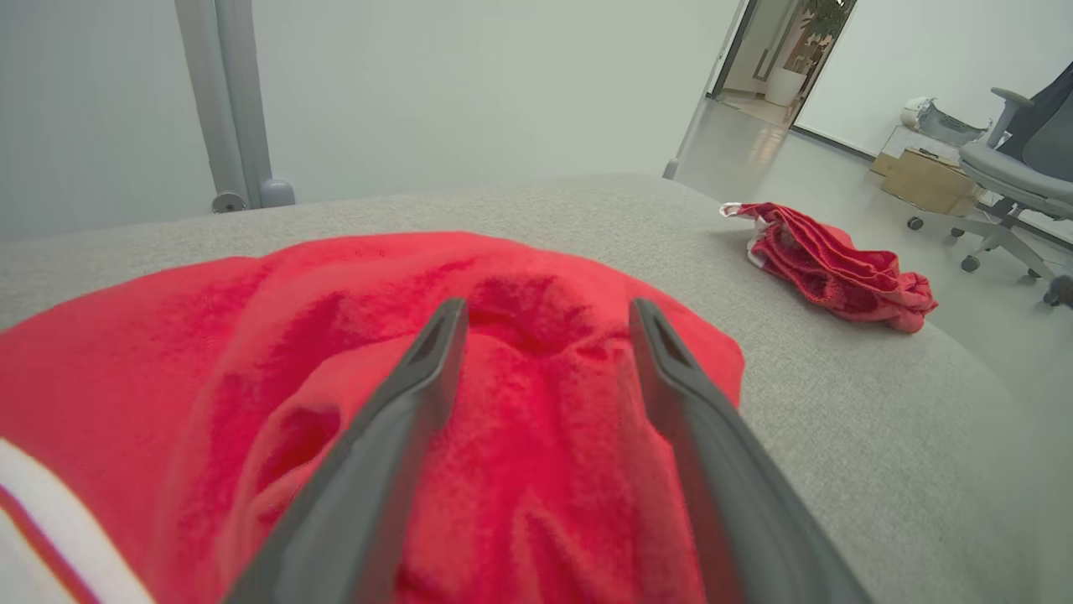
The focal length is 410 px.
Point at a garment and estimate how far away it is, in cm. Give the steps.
Pixel: (847, 279)
Endpoints: (810, 300), (840, 230)
Apparent size = sqrt((840 - 810)**2 + (300 - 230)**2) = 76 px
Real size ~ 5.9 cm
Distance = focal length * real size / apparent size = 410 * 5.9 / 76 = 31.8 cm
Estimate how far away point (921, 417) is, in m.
0.255
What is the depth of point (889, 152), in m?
3.117
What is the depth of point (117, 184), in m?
0.433
